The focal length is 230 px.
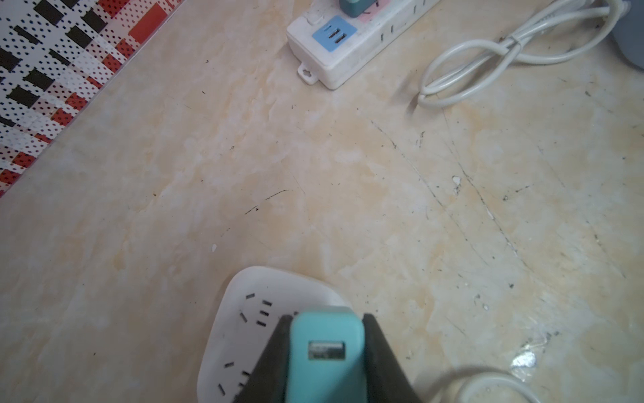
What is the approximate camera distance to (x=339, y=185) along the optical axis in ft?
0.673

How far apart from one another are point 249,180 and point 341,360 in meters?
0.187

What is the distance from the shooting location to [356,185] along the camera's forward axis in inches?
7.95

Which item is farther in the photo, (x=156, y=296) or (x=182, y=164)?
(x=182, y=164)

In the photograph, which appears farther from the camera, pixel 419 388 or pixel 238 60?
pixel 238 60

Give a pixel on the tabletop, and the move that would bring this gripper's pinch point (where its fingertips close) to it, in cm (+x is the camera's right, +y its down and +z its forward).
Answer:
(348, 191), offset (2.0, -5.7, 10.7)

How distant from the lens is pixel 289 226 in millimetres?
204

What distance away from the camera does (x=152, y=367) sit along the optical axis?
0.634 ft

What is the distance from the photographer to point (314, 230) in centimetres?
19.8

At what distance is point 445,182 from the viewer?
7.29 inches

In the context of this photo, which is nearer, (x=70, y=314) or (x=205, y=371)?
(x=205, y=371)

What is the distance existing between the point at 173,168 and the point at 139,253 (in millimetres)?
90

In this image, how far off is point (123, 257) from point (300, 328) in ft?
0.843

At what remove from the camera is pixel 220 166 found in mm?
242

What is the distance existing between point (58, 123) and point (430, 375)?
1.897ft

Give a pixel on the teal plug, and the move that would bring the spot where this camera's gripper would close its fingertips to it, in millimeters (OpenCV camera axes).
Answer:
(324, 377), offset (0, 3, -21)

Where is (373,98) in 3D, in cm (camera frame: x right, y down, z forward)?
(4.6, -9.3, 22.5)

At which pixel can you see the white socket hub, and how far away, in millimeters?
(244, 314), 161 millimeters

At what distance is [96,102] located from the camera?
0.326 metres

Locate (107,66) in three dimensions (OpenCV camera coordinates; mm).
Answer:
(-359, -202, 368)
